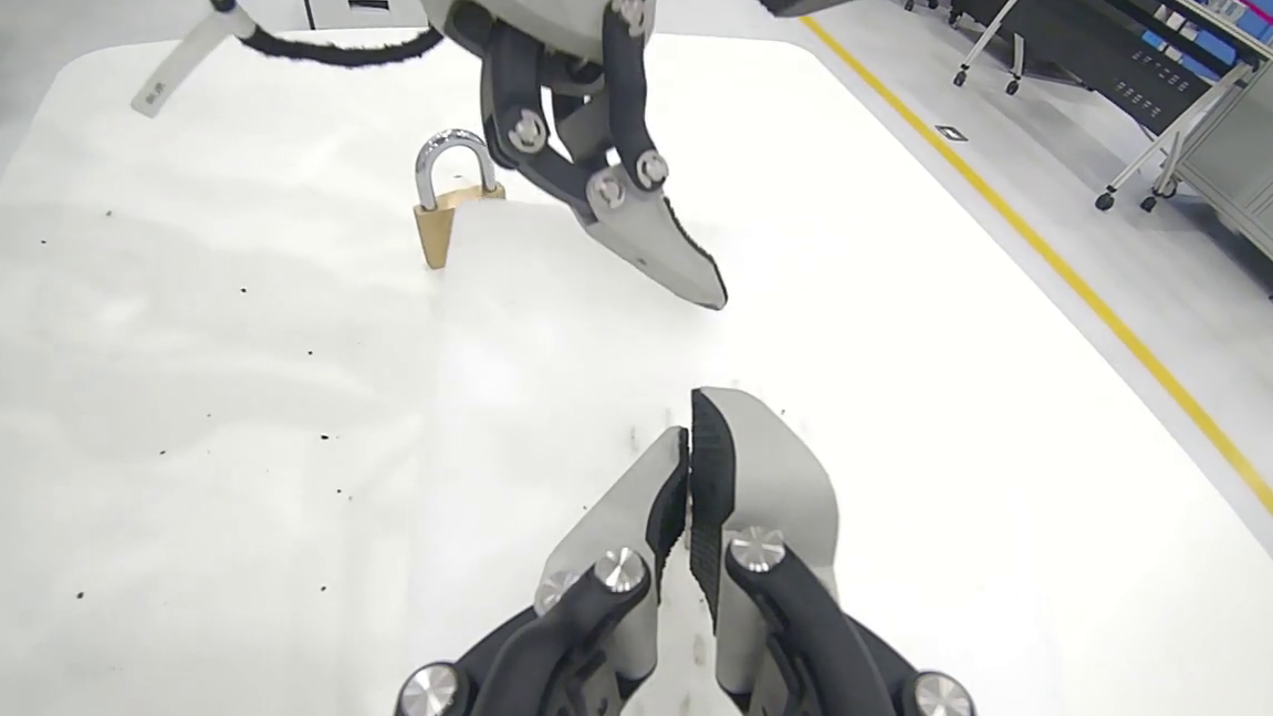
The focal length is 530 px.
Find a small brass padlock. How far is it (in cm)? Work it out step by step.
Location: (437, 213)
Edges: (416, 205), (500, 185)
Size in the image = √((500 − 416)² + (205 − 185)²) = 86 px
True size ≈ 4.3 cm
Distance from the camera = focal length × true size ÷ size in the image = 530 × 4.3 ÷ 86 = 26.5 cm
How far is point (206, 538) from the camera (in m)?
0.179
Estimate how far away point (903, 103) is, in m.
2.352
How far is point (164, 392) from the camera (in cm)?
20.6
